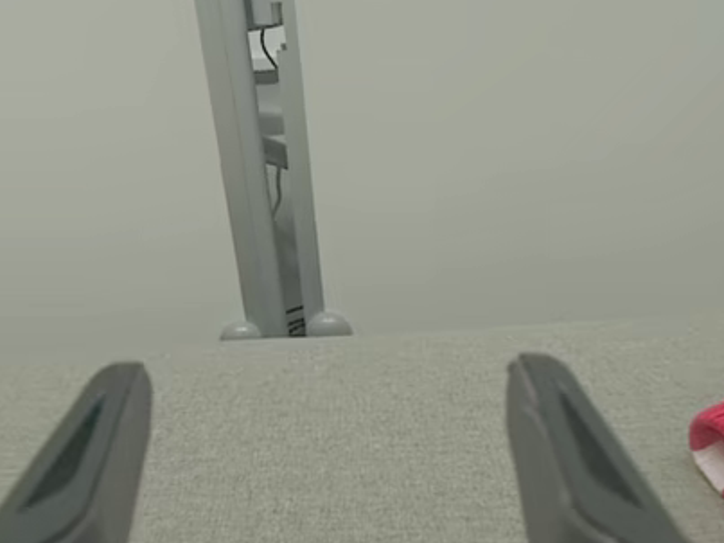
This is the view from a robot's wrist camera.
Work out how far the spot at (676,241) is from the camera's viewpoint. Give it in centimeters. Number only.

70.3

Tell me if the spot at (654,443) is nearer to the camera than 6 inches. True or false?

false

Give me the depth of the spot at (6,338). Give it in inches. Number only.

29.6

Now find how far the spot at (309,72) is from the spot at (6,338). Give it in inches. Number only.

13.8

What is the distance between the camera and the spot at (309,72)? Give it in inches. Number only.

26.2

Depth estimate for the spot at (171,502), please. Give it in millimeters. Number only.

330

